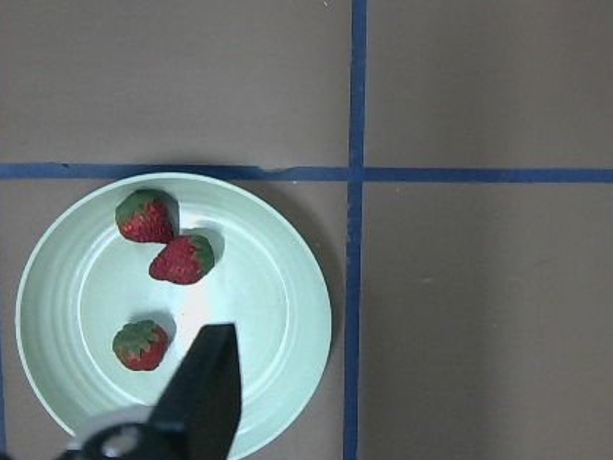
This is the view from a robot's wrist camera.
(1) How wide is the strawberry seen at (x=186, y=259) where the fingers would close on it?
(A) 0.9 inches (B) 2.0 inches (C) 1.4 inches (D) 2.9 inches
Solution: C
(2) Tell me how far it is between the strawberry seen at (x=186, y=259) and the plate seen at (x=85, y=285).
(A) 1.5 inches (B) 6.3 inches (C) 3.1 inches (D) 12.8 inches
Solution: C
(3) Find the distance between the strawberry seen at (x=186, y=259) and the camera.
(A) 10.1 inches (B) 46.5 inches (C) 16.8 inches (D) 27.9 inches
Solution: C
